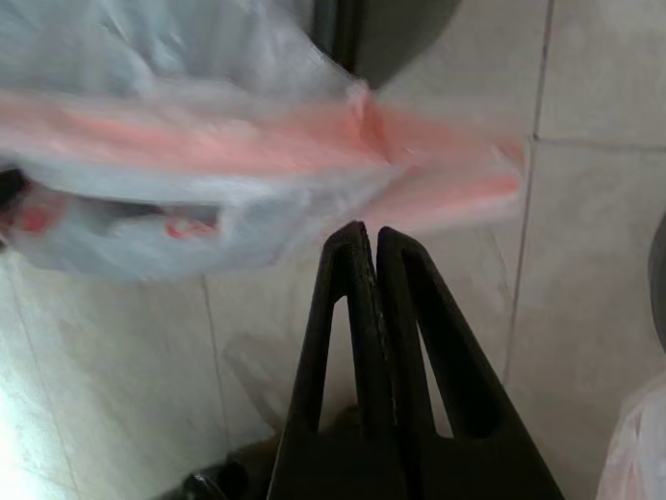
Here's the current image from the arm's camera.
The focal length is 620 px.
Query: which one is more distant the surface at [281, 347] or the surface at [150, 419]
Result: It would be the surface at [150, 419].
Query: which one is more distant the surface at [611, 384] or the surface at [178, 355]
Result: It would be the surface at [178, 355].
Query: which one is more distant the surface at [265, 298] or the surface at [502, 79]
Result: It would be the surface at [265, 298].
Query: Camera distance of the surface at [53, 468]?
Result: About 0.951 meters from the camera.
Query: In three-dimensional space, how far apart are the surface at [53, 468] and the surface at [611, 384]?
Result: Roughly 0.844 meters in a straight line.
